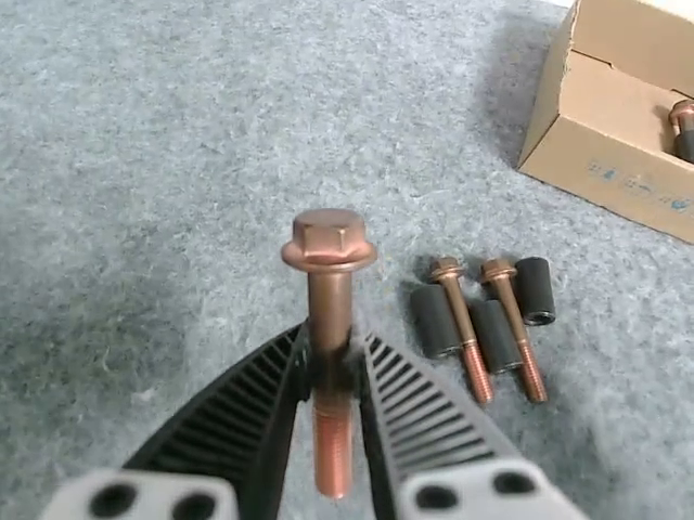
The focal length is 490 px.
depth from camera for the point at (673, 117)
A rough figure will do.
35 centimeters

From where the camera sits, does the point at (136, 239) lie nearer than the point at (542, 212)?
yes

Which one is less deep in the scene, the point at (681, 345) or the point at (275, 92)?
the point at (681, 345)

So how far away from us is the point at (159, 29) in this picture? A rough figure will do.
32 centimeters

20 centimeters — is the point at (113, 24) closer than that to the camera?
no

